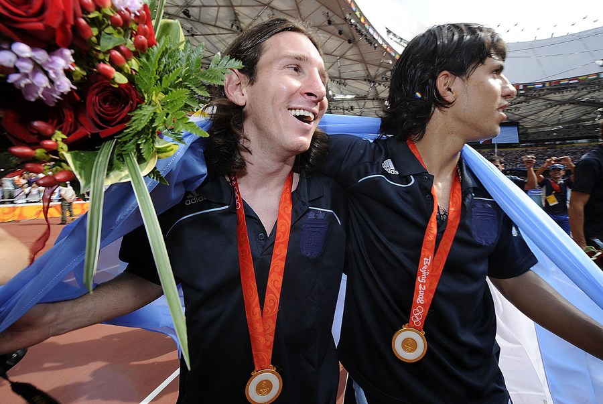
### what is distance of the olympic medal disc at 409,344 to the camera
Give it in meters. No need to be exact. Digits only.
0.79

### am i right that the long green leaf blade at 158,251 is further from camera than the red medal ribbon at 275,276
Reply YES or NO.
NO

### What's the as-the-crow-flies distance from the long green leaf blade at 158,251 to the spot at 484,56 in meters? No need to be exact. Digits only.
0.77

